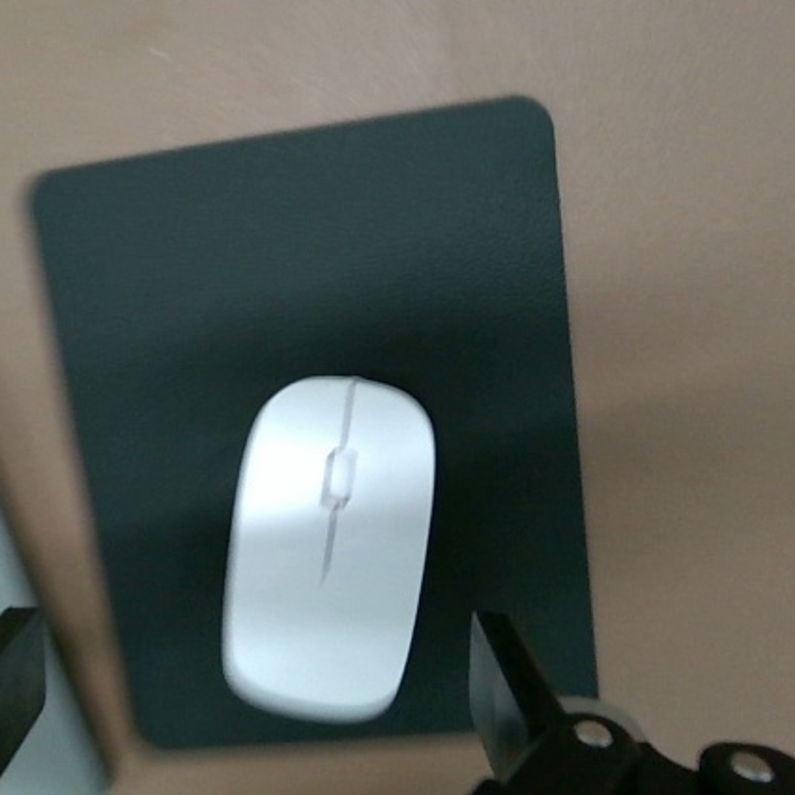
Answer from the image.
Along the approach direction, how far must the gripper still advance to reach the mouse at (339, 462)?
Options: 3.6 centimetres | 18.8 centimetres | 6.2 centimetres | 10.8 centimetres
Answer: 6.2 centimetres
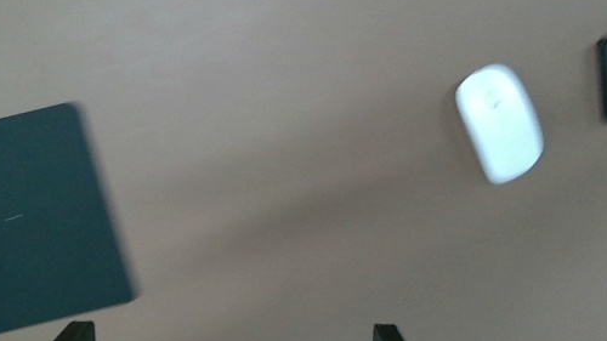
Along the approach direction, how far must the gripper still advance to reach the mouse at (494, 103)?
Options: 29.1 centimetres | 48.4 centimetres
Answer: 29.1 centimetres
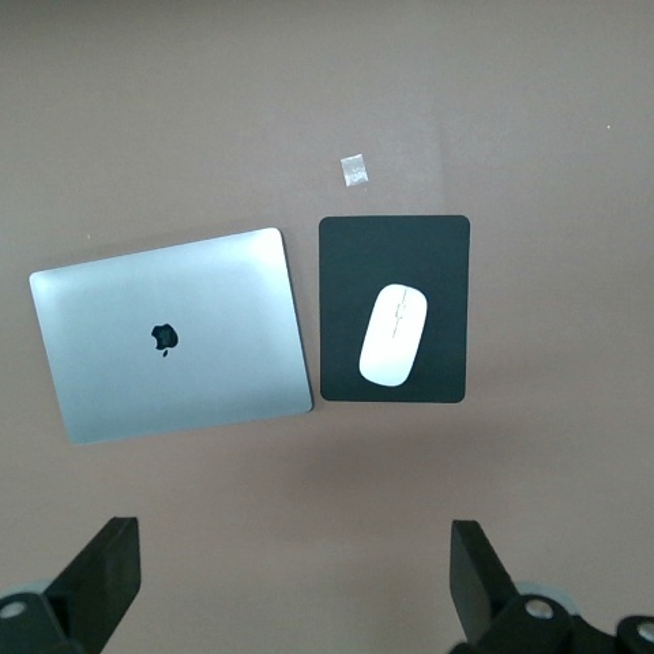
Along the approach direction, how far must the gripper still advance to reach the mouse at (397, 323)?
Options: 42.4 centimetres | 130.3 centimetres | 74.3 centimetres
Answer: 42.4 centimetres
